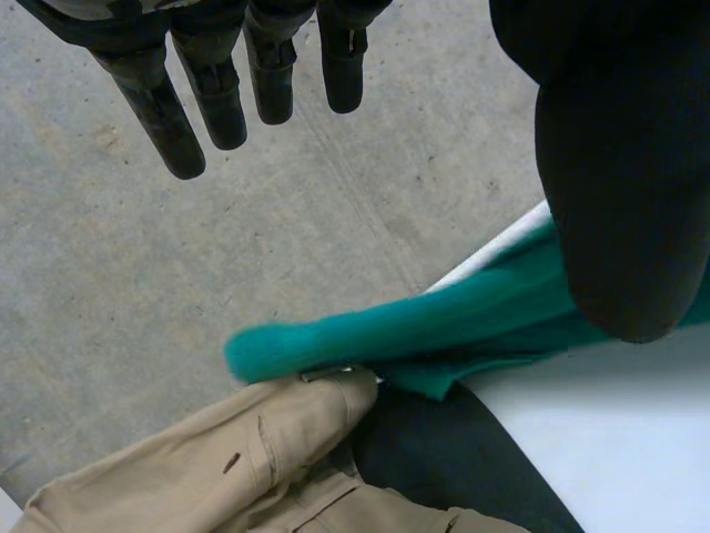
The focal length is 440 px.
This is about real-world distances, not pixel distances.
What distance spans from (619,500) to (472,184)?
563 mm

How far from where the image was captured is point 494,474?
264mm

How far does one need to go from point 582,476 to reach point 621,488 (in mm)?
21

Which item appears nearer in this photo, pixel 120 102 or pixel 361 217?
pixel 120 102

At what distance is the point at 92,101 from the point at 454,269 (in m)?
0.549

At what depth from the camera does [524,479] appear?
9.88 inches

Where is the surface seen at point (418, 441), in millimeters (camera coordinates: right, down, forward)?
(47, 128, 324)

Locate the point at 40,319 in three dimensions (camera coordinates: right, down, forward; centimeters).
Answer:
(-37.8, 5.9, 51.7)

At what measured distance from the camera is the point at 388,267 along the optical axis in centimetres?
66.6

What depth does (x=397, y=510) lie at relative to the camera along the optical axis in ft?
0.797

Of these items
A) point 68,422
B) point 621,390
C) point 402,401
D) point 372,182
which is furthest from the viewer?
point 372,182

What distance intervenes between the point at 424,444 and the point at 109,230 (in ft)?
1.501

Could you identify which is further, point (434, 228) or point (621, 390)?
point (434, 228)

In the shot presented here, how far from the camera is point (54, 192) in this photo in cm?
52.1

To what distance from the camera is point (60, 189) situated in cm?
52.3

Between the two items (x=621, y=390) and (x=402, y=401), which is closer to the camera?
(x=621, y=390)

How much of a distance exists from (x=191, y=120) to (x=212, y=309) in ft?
0.823

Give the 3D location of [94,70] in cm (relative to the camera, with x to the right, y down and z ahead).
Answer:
(-32.3, -24.7, 53.4)

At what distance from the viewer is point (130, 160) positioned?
547mm

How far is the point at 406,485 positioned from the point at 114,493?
7.19 inches

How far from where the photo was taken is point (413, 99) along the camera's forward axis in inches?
26.66

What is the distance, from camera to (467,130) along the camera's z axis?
71.0cm

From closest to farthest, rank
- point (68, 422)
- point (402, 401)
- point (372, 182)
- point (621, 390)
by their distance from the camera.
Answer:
1. point (621, 390)
2. point (402, 401)
3. point (68, 422)
4. point (372, 182)
